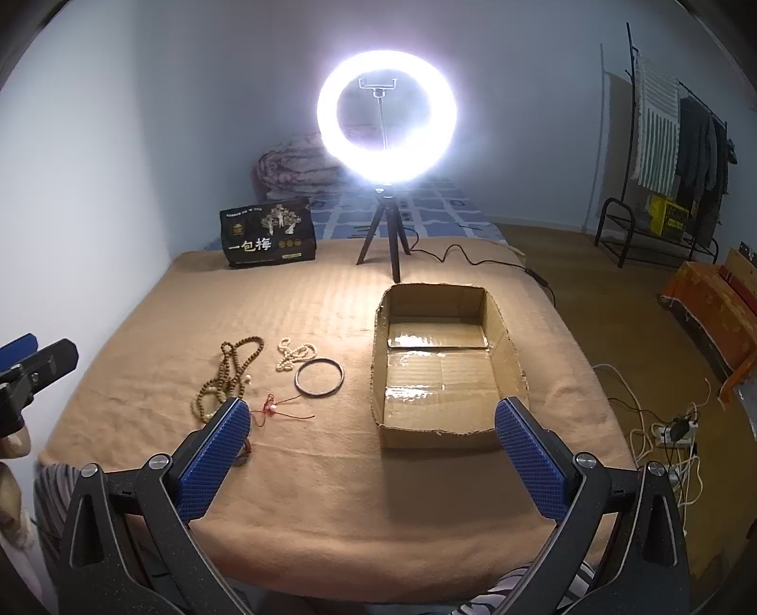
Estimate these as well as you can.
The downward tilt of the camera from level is 36 deg.
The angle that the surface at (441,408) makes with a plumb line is 89 deg.
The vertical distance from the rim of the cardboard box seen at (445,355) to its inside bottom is 5.6cm.
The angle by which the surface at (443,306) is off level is 81 deg.
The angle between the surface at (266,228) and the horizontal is 75 deg.
